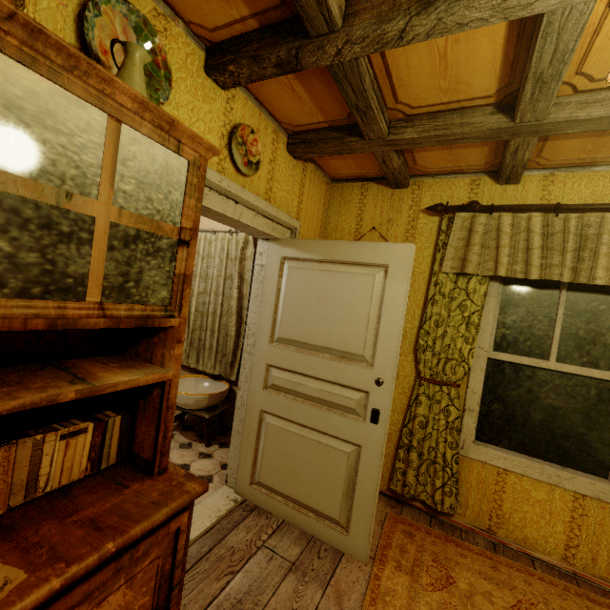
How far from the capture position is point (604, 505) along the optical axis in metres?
2.11

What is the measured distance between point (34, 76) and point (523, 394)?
124 inches

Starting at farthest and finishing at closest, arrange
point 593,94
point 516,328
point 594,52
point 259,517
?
1. point 516,328
2. point 259,517
3. point 593,94
4. point 594,52

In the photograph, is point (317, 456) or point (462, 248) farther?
point (462, 248)

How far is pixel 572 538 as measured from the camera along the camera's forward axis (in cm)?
218

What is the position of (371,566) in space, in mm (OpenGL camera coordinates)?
(436, -1722, -2008)

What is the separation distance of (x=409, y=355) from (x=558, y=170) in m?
1.82

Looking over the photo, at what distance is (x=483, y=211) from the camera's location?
251cm

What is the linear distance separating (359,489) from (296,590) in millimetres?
649

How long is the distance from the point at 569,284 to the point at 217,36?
2.83m

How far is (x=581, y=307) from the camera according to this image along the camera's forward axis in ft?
7.46

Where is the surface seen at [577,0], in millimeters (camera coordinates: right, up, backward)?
(906, 1014, -1016)

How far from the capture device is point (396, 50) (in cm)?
146

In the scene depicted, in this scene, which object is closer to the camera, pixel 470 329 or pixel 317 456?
pixel 317 456

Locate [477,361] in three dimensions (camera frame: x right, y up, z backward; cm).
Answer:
(139, -46, -247)

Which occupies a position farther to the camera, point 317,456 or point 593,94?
point 317,456

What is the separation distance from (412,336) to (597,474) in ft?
5.16

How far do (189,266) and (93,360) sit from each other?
497mm

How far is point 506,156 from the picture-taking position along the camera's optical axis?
2043 millimetres

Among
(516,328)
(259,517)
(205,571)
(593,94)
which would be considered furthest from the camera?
(516,328)

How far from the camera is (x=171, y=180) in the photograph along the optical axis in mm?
1023

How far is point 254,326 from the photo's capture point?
2498 millimetres

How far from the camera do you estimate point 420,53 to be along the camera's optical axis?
1.46m
